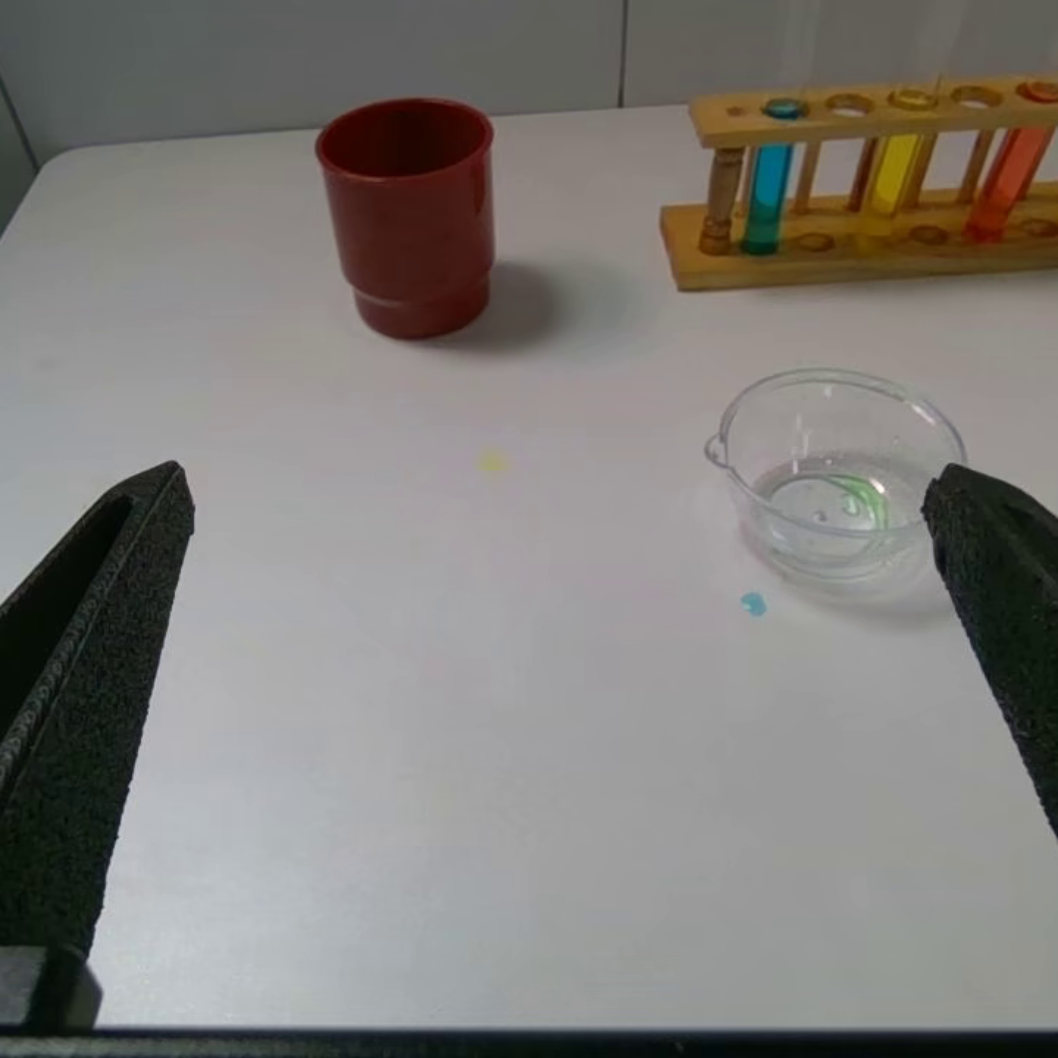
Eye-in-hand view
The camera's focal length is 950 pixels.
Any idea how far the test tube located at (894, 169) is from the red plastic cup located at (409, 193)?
around 255 mm

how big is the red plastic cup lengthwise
around 113 mm

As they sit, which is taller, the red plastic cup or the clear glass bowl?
the red plastic cup

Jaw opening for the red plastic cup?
around 72 mm

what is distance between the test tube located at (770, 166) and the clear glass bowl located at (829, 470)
around 157 mm

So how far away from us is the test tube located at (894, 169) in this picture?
around 481 mm

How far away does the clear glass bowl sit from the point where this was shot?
around 398 mm

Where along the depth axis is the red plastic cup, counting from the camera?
around 408 mm

